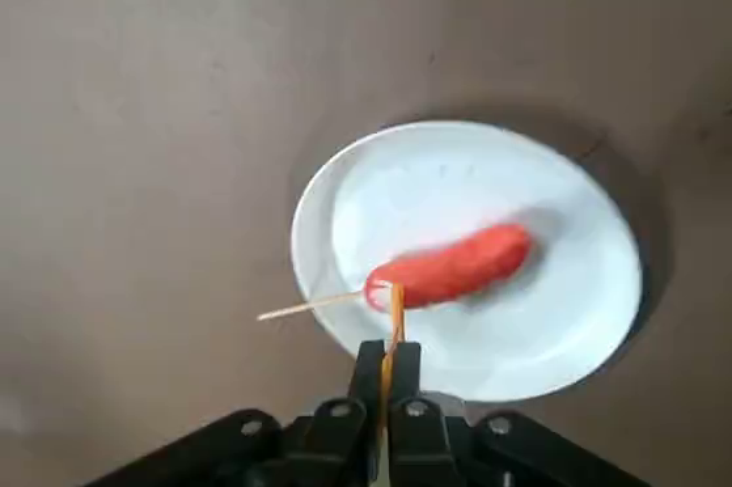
Is the breadth of the red sausage at pixel (453, 262) smaller than 1 cm? True or false? Answer: false
Report the depth value at the red sausage at pixel (453, 262). Answer: 26.0 cm
Measure the red sausage at pixel (453, 262) for me, longest side. Answer: 9.2 cm
